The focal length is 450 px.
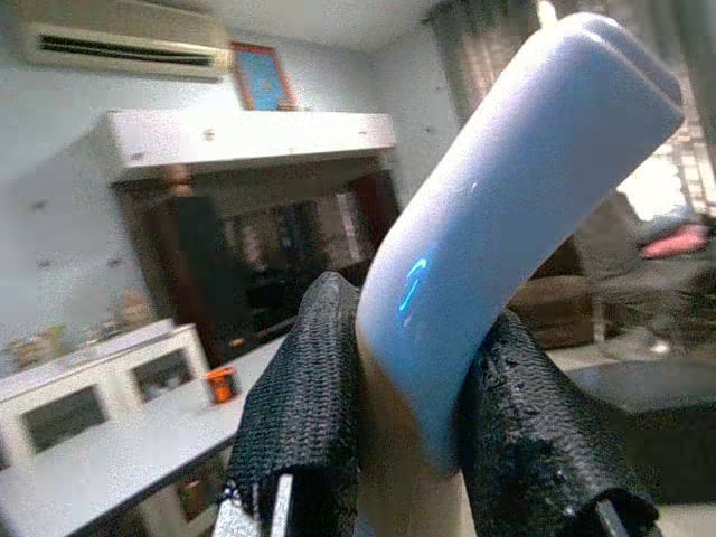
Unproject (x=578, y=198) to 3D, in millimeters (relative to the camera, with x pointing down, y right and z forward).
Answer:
(-10, 32, 67)

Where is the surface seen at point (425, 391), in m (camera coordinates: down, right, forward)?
(0.020, 0.010, 0.070)

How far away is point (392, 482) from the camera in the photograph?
0.08m

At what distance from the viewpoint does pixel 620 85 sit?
6.3cm

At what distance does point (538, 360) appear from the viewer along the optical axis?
6.6 centimetres

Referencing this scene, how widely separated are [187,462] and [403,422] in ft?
3.10

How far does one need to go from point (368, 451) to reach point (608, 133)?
0.204 ft

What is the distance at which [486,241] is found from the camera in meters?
0.07

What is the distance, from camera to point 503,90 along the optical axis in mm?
69

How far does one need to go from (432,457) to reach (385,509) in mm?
15

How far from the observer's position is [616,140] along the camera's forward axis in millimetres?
65

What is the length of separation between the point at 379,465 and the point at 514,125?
2.32 inches

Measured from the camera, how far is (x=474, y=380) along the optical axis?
0.219 ft

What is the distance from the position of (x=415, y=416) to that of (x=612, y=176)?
0.05 meters

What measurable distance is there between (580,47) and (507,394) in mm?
49

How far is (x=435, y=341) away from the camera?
0.224 feet

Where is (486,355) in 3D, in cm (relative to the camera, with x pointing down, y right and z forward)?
(1.3, 1.9, 6.7)

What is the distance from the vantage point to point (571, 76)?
63 mm
